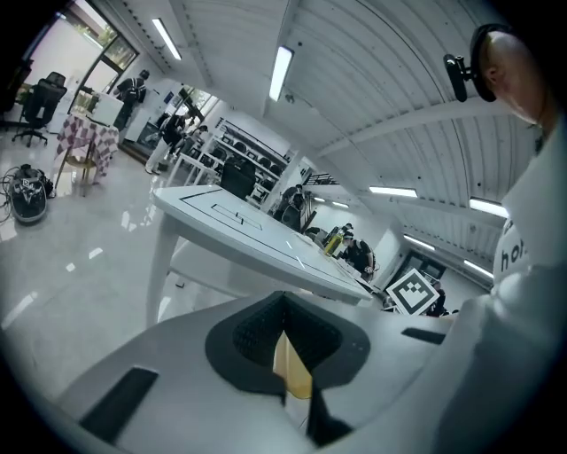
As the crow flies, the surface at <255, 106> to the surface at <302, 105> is 1.6 meters.
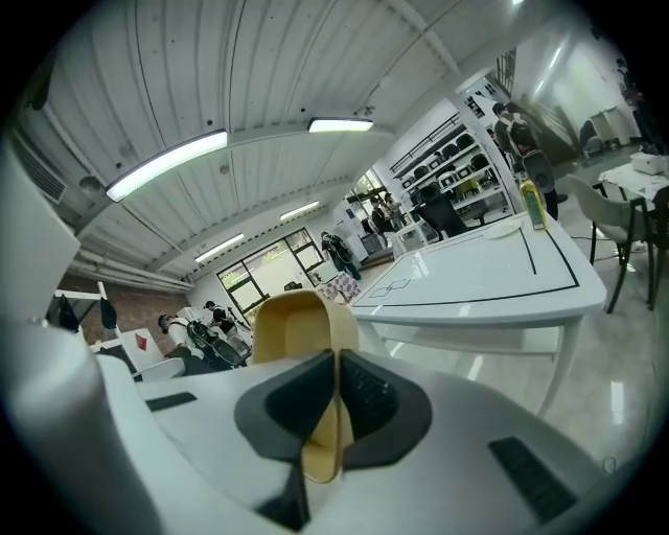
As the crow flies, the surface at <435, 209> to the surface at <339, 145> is 2.7 meters.
